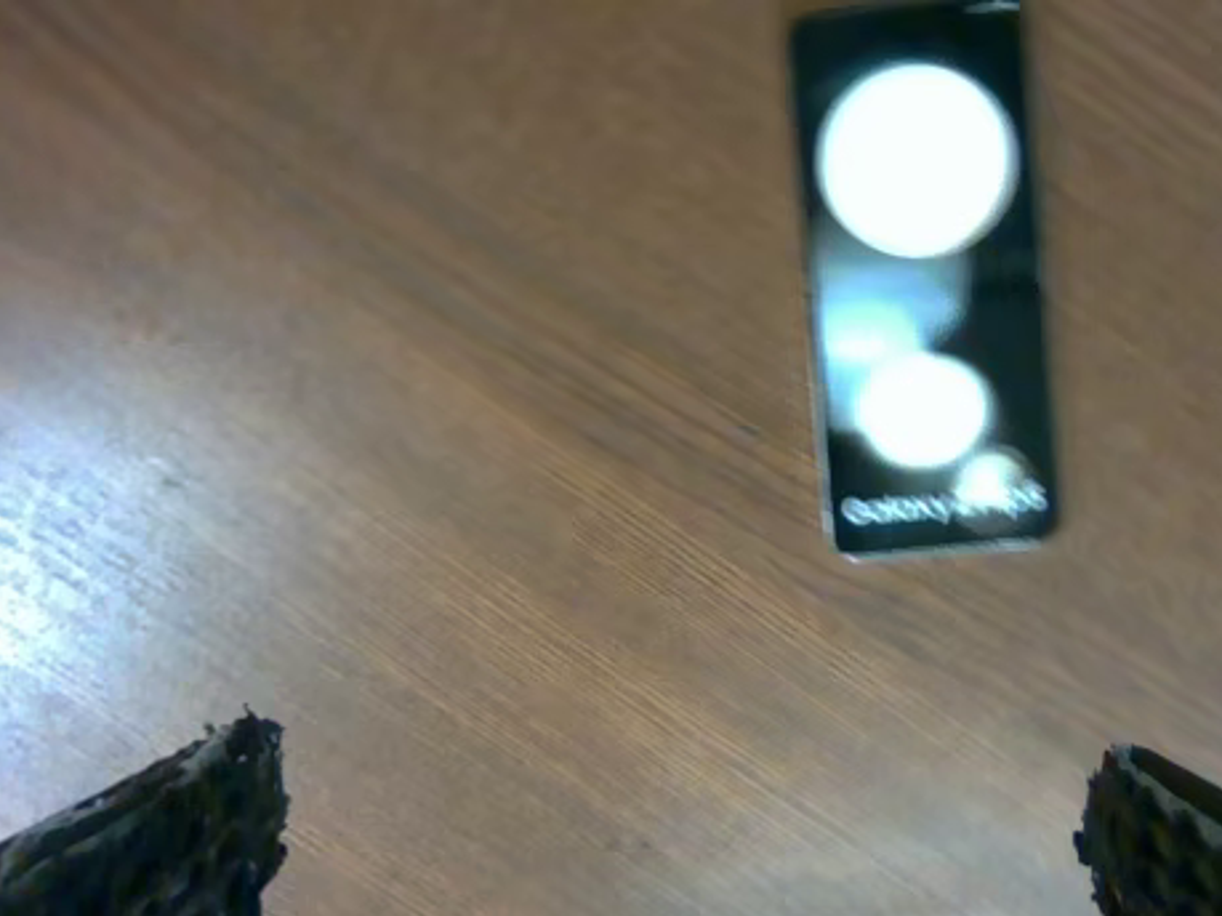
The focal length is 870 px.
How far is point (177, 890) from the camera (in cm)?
7.7
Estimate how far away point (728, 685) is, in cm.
28.2
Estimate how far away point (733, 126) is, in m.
0.270
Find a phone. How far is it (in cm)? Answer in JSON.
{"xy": [933, 416], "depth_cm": 26.5}
